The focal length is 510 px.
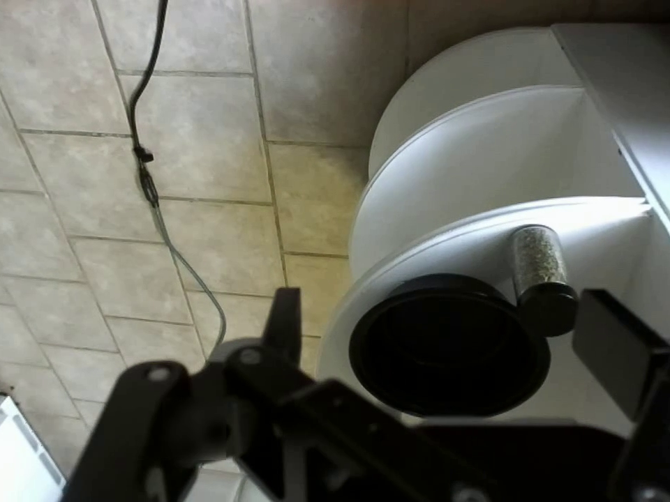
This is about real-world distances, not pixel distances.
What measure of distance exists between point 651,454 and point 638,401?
0.187 feet

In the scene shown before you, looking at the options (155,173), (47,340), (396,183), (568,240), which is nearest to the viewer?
(568,240)

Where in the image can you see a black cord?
(148, 185)

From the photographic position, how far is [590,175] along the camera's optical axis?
570 millimetres

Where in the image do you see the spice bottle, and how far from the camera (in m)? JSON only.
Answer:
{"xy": [537, 262], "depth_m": 0.388}

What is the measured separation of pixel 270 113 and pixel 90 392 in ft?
4.691

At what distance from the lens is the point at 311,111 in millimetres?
1066

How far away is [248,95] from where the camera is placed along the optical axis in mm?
1071

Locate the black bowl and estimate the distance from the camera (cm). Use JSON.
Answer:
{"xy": [443, 363], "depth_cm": 54.2}

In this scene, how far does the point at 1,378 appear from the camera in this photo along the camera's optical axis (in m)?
2.005

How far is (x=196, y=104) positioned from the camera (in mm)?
1108

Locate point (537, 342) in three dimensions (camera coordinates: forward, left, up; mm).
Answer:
(431, -171, -78)

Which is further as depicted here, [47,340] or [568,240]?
[47,340]

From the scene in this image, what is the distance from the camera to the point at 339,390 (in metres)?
0.096

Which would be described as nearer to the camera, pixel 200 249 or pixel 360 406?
pixel 360 406

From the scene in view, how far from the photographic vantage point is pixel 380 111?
1.037 m

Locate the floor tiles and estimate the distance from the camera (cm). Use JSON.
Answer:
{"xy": [212, 139], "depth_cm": 115.5}

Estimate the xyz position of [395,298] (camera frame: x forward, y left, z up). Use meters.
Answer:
(0.440, -0.052, -0.041)

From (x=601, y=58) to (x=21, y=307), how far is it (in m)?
1.767

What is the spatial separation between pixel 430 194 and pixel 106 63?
0.779 meters

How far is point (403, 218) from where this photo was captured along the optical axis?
0.766 metres
